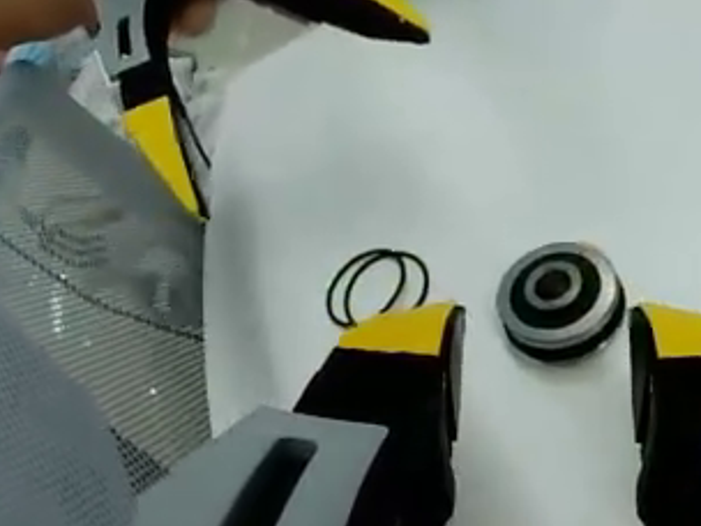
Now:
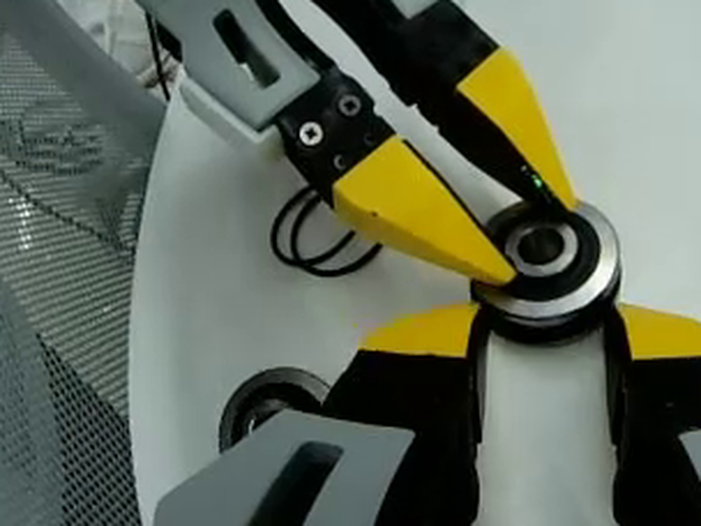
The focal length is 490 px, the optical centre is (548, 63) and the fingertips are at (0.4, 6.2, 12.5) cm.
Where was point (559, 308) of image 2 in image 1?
[569, 332]
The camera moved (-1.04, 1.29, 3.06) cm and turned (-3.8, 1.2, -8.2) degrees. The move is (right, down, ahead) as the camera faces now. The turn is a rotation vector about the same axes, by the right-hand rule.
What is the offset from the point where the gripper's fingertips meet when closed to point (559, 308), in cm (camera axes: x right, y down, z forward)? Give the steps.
In image 1: (569, 332)
Lens distortion: large, but it has little effect on this depth
Without the rotation = (569, 332) rotated by (3.8, -1.2, 8.2) degrees = (523, 291)
Shift in x = 523 − 559 = -36 px
Pixels from centre = 523 − 548 = -25 px
Depth = (focal length × move right − pixels from centre × move ahead) / shift = (490 × (-1.04) − (-25) × 3.06) / (-36) = (-509.6 − (-76.5)) / (-36) = -433.1 / (-36) = 12.0 cm
Right of the camera ≈ 0.3 cm
Down from the camera ≈ 6.5 cm
Offset = (right, down, depth) − fingertips = (0.3, 6.5, 12.0) − (0.4, 6.2, 12.5) = (-0.1, 0.3, -0.5) cm
Between the fingers? yes
